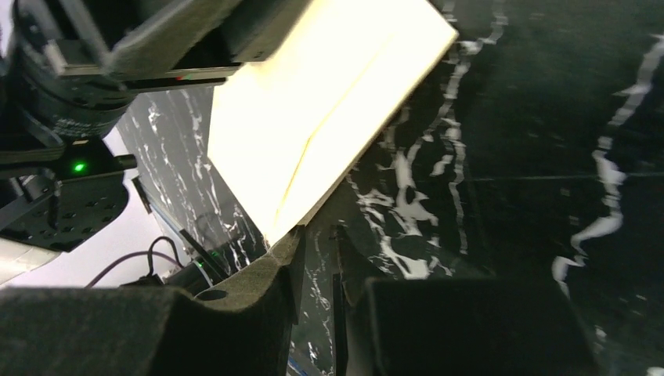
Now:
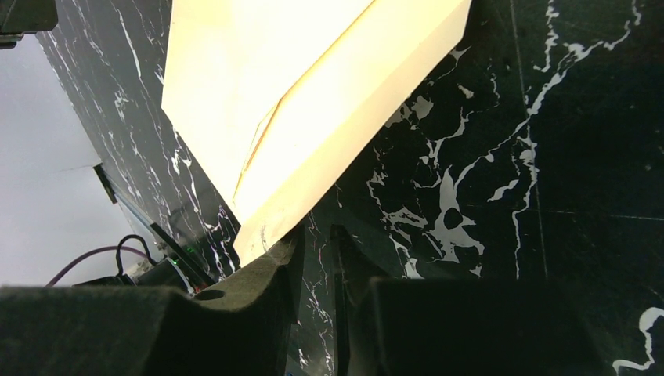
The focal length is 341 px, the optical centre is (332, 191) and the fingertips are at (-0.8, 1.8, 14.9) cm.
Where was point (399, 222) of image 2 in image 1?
[372, 203]
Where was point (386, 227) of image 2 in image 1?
[362, 209]
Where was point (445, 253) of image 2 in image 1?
[408, 228]
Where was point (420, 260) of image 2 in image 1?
[392, 237]
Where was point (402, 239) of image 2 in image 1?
[375, 218]
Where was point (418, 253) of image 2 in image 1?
[389, 230]
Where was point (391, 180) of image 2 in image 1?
[362, 165]
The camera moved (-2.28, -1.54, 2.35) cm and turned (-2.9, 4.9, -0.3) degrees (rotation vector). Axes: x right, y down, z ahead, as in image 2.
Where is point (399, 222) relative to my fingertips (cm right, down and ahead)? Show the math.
In image 1: (372, 203)
Lens distortion: small
Corrected for the turn = (372, 203) rotated by (2.9, -4.9, 0.3) degrees = (343, 186)
Shift in x = 343 - 399 = -56 px
Pixels from centre = 343 - 332 = 11 px
Depth = (focal length * move right - pixels from centre * move ahead) / shift = (341 * (-2.28) - 11 * 2.35) / (-56) = (-777.48 - 25.85) / (-56) = -803.33 / (-56) = 14.3 cm
Right of the camera = (x - centre x) * depth / focal length = (399 - 332) * 14.3 / 341 = 2.8 cm
Down from the camera = (y - centre y) * depth / focal length = (222 - 191) * 14.3 / 341 = 1.3 cm
From the fingertips = (right, down, depth) - fingertips = (2.8, 1.3, 14.3) - (-0.8, 1.8, 14.9) = (3.6, -0.5, -0.6) cm
Is that point where the fingertips would close? maybe
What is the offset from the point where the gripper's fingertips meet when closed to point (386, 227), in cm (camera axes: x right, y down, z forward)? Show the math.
In image 1: (362, 209)
Lens distortion: small
Corrected for the turn = (362, 209) rotated by (2.9, -4.9, 0.3) degrees = (333, 192)
Shift in x = 333 - 386 = -53 px
Pixels from centre = 333 - 332 = 1 px
Depth = (focal length * move right - pixels from centre * move ahead) / shift = (341 * (-2.28) - 1 * 2.35) / (-53) = (-777.48 - 2.35) / (-53) = -779.83 / (-53) = 14.7 cm
Right of the camera = (x - centre x) * depth / focal length = (386 - 332) * 14.7 / 341 = 2.3 cm
Down from the camera = (y - centre y) * depth / focal length = (227 - 191) * 14.7 / 341 = 1.6 cm
From the fingertips = (right, down, depth) - fingertips = (2.3, 1.6, 14.7) - (-0.8, 1.8, 14.9) = (3.1, -0.2, -0.2) cm
Is that point where the fingertips would close? maybe
